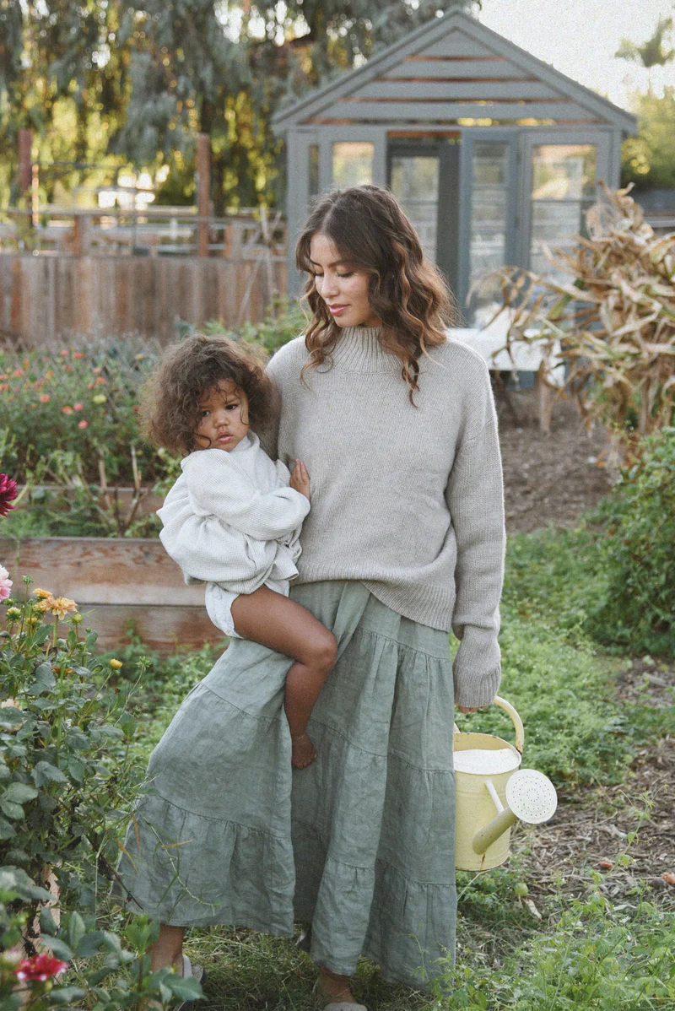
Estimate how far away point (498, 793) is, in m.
2.289
